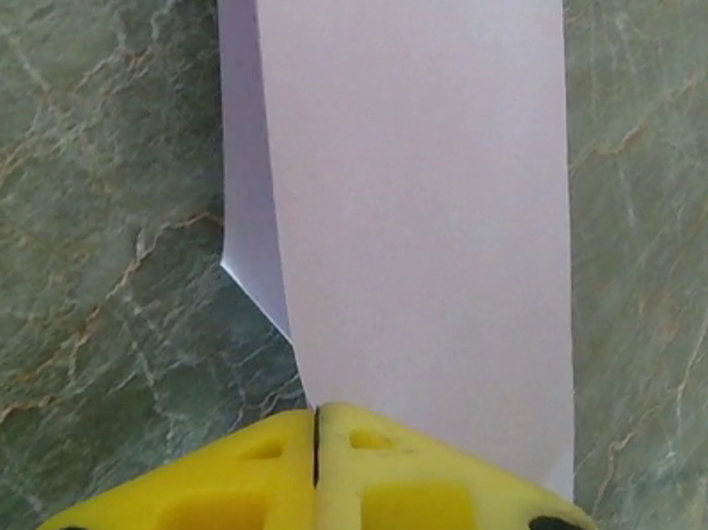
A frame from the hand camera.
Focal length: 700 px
What's the along-axis gap between the gripper tips and the lilac sheet at 401,75 in mm? A rough figure will do. Say it as you would aloud. Answer: fifty-eight millimetres
Whether the lilac sheet at 401,75 is to the gripper's right. Answer: yes
